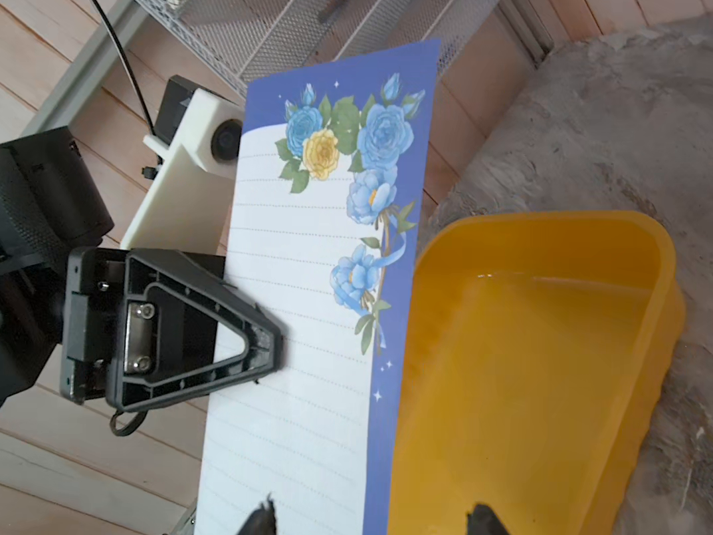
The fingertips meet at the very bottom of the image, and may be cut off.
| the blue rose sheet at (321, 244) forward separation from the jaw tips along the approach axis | 3.1 in. |
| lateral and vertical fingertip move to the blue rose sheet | Left: 0.8 in, up: 1.2 in. |
